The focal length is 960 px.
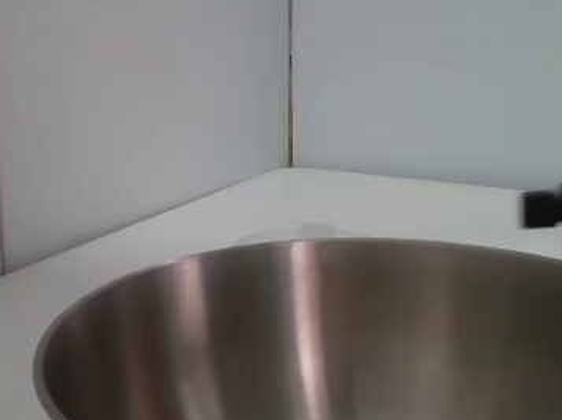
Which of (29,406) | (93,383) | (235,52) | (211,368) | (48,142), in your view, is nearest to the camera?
(93,383)

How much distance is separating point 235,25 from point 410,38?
0.164 meters

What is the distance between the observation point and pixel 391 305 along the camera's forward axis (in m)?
0.410

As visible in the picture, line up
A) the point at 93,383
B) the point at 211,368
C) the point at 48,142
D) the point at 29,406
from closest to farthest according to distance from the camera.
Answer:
the point at 93,383 → the point at 211,368 → the point at 29,406 → the point at 48,142

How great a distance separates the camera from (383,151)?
930mm

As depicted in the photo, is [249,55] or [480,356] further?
[249,55]

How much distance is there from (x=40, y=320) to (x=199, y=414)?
0.224 metres

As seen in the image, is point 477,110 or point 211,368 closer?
point 211,368

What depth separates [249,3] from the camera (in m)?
0.872

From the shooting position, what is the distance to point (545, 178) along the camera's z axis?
861mm

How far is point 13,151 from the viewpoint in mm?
640

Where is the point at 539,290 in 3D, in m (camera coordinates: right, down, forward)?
(0.100, 0.031, 0.385)

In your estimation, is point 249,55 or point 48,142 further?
point 249,55

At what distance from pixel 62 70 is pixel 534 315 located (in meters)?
0.406

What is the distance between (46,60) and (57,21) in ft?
0.096

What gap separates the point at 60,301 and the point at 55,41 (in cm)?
18.6

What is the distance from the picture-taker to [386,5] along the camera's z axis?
2.930ft

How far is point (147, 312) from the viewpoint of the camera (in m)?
0.362

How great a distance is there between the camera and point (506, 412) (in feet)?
1.266

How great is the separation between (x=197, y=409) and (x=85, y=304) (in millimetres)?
70

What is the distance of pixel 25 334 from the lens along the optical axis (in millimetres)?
547

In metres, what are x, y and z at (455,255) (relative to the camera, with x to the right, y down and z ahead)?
(0.072, 0.019, 0.405)

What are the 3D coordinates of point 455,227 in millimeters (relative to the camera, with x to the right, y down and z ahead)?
(135, 13, 755)
